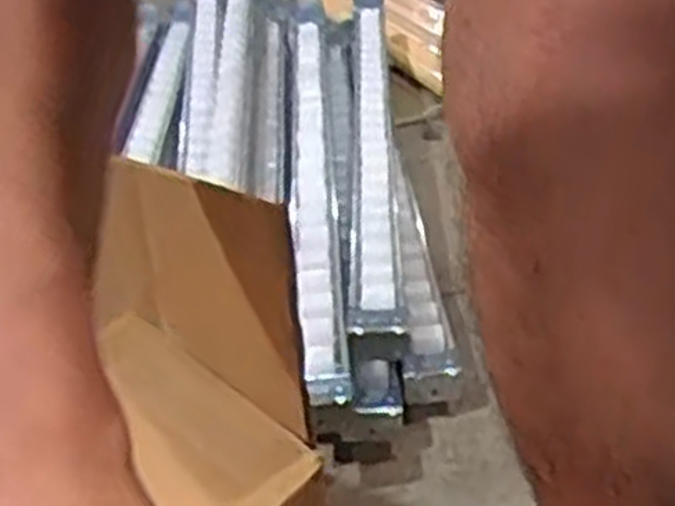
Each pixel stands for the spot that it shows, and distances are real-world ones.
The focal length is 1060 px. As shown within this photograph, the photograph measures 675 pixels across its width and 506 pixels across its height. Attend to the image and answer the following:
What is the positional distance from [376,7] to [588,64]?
1.315 metres

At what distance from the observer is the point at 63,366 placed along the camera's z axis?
25.3 cm

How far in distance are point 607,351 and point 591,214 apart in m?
0.057

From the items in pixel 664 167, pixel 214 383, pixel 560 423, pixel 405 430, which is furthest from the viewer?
pixel 405 430

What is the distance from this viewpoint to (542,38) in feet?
0.873

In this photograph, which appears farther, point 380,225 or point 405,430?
point 380,225

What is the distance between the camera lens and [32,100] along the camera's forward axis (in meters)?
0.309

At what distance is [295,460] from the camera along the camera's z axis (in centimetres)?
52.3

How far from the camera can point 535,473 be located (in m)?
0.409

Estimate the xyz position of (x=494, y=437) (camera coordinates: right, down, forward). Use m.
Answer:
(0.115, 0.136, 0.772)

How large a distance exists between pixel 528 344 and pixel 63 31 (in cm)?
17.6

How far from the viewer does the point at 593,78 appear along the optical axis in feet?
0.864

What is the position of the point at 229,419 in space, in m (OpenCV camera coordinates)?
(-0.054, 0.083, 0.535)

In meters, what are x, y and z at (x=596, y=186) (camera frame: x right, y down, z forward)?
(0.072, -0.018, 0.289)

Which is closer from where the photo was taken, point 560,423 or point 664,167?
point 664,167

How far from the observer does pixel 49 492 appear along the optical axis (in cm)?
23.0

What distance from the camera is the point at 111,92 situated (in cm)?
35.5

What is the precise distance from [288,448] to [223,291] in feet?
0.281

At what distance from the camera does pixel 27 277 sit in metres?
0.270

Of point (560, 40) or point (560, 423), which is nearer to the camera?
point (560, 40)

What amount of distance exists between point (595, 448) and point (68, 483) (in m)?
0.201

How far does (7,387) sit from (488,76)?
14.3 cm

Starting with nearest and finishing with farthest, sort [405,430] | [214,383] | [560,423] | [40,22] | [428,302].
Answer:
[40,22]
[560,423]
[214,383]
[405,430]
[428,302]
